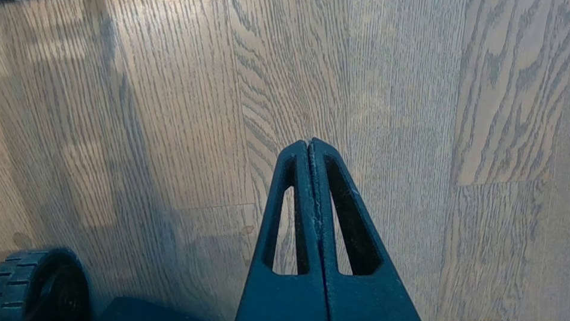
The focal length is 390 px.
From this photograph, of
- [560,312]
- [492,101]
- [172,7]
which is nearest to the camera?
[172,7]

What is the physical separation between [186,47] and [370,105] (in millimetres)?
218

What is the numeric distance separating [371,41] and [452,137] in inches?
6.02

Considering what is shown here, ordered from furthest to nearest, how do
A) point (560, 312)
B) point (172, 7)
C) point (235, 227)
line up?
point (560, 312), point (235, 227), point (172, 7)

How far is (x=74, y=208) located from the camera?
0.505 meters

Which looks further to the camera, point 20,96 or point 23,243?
point 23,243

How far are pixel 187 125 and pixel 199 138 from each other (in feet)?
0.070

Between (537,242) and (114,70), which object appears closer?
(114,70)

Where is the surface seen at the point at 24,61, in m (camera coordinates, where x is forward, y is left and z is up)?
(0.432, 0.295, 0.112)

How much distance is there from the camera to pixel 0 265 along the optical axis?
443 millimetres

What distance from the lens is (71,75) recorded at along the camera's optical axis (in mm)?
438

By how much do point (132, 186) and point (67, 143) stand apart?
0.306 ft

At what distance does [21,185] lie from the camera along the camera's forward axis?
491 mm

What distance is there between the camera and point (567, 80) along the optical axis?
1.467 ft

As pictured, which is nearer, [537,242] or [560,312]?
[537,242]

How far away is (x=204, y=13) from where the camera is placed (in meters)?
0.416

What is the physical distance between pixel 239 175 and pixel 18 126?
0.900 ft

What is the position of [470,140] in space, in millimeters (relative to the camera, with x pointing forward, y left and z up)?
(468, -222, 24)

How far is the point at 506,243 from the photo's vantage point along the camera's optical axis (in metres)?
0.523

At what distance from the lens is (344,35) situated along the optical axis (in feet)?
1.388

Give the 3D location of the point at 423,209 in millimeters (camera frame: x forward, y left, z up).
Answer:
(501, -178, -63)

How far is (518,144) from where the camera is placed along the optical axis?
1.547 feet

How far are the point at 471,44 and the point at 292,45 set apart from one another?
0.195m
